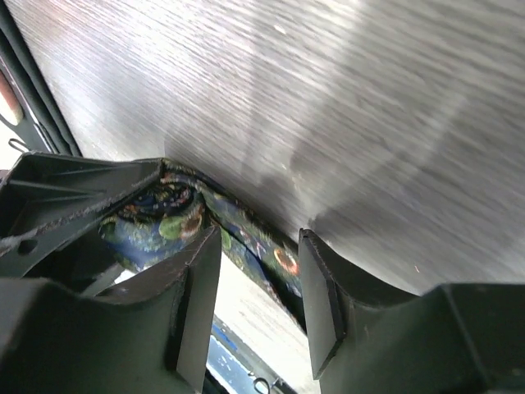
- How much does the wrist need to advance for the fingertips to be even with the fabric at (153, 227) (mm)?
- The fabric at (153, 227) is 17 mm ahead.
